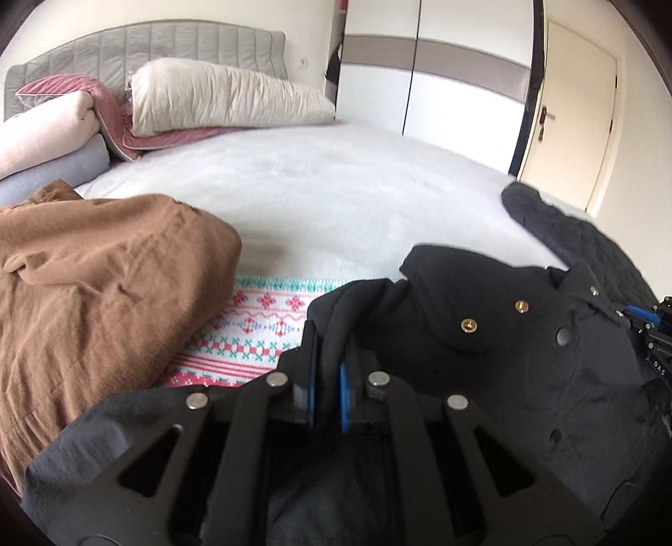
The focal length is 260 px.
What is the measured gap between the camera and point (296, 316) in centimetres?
23.1

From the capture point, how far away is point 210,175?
1.640 ft

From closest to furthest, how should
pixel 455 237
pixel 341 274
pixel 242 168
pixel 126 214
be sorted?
pixel 126 214
pixel 341 274
pixel 455 237
pixel 242 168

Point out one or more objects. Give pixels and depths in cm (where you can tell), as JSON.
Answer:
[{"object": "bed", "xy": [336, 198], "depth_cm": 44.2}, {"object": "black jacket", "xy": [496, 336]}, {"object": "patterned blanket", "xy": [252, 328], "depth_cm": 21.7}, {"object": "brown garment", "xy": [97, 286]}]

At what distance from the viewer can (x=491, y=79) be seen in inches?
45.29

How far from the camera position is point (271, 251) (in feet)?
1.002

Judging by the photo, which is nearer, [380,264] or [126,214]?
[126,214]

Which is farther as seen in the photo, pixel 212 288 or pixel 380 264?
pixel 380 264

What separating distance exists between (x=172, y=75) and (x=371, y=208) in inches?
30.36

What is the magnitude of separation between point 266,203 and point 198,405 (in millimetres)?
379

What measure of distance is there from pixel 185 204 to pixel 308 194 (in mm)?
267

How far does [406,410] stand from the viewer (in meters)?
0.062

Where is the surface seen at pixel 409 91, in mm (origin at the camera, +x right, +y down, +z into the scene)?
(607, -1299, 1525)

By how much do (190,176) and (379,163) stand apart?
1.579 ft

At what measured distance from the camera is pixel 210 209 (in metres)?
0.380

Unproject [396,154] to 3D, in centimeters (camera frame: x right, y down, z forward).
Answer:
(22.5, -36.7, 76.7)

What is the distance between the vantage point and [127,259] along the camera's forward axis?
0.169 metres

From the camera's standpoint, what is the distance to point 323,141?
2.633 feet
